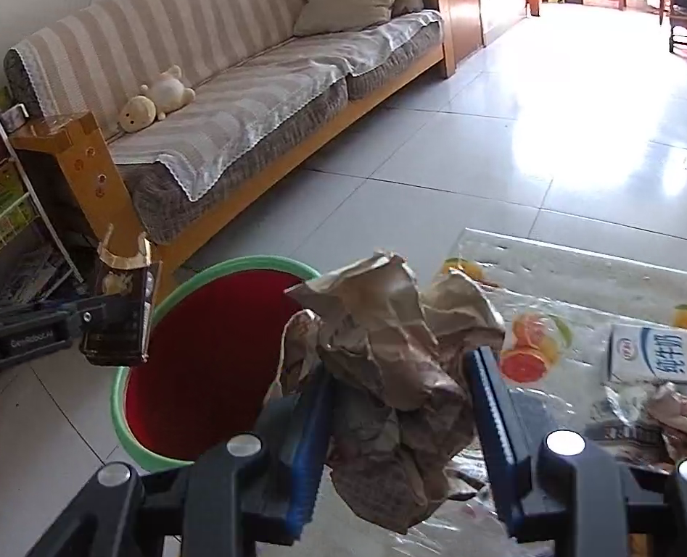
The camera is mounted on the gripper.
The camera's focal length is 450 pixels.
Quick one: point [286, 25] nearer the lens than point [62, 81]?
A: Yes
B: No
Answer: B: No
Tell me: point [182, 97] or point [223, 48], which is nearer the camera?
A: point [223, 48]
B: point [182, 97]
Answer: B: point [182, 97]
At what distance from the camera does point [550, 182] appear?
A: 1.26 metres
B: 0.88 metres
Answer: A: 1.26 metres
